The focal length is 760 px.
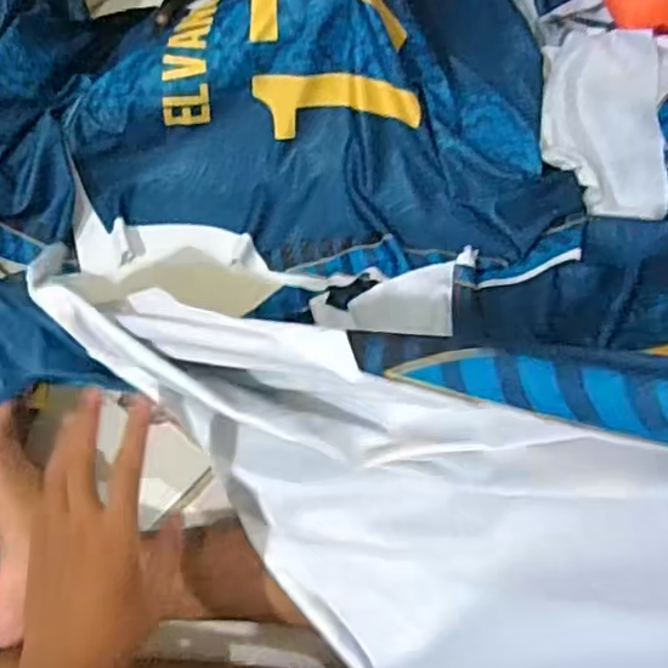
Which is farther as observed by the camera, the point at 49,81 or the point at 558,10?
the point at 558,10

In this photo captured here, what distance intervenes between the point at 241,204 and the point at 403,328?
254 millimetres

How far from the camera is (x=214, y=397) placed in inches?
20.51

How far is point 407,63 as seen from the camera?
81.6 centimetres

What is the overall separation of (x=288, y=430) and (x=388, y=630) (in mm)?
153

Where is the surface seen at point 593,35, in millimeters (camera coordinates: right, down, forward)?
(310, -359, 920)

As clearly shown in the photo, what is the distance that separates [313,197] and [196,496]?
1.169 feet

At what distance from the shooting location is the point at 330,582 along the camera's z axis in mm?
550

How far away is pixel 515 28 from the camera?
0.91 meters

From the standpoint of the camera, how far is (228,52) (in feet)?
2.61

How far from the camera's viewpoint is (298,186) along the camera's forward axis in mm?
855

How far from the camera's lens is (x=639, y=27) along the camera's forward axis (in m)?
0.90

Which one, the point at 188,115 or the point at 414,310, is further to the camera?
the point at 188,115

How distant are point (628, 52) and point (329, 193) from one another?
38.0 cm

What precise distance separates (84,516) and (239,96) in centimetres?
53.2

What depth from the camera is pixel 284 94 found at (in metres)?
0.82

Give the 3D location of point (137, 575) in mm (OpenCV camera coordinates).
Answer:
(-123, 150, 470)

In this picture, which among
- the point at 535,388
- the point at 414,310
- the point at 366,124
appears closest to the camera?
the point at 535,388

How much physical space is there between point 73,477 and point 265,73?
20.58 inches

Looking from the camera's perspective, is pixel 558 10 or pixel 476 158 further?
pixel 558 10

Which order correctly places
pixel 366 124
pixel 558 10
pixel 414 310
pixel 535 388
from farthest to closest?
1. pixel 558 10
2. pixel 366 124
3. pixel 414 310
4. pixel 535 388

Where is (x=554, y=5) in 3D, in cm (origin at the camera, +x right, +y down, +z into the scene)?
(26.5, -39.8, 92.1)

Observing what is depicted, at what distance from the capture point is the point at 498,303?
743 mm
